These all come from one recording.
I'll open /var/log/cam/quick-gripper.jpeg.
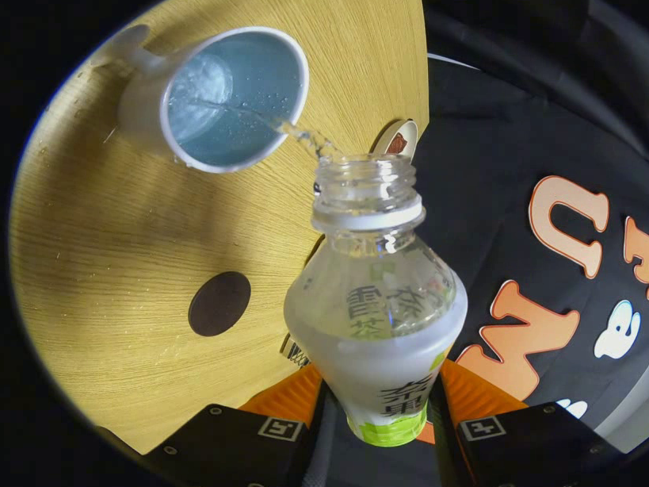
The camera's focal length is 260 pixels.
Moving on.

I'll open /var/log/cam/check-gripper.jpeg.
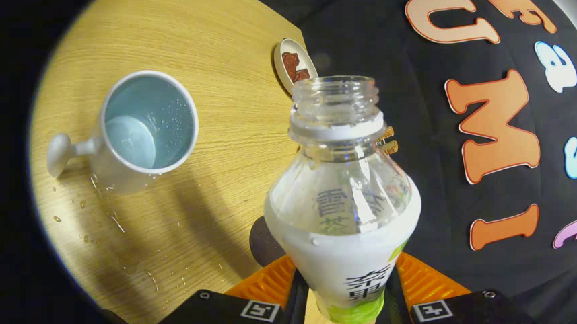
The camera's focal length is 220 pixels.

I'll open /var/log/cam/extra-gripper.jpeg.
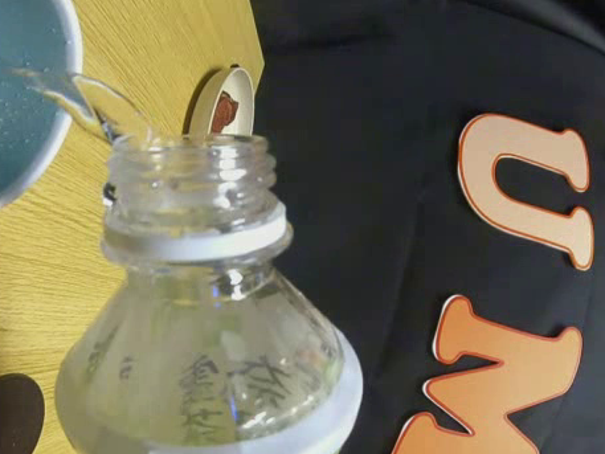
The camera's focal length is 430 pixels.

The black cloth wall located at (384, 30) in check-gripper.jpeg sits 0.57 m from the camera.
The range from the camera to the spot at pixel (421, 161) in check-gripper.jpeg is 0.56 m.
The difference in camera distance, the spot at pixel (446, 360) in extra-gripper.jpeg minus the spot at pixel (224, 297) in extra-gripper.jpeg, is 0.55 m.
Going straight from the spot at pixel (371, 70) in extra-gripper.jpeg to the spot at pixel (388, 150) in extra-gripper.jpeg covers 0.22 m.
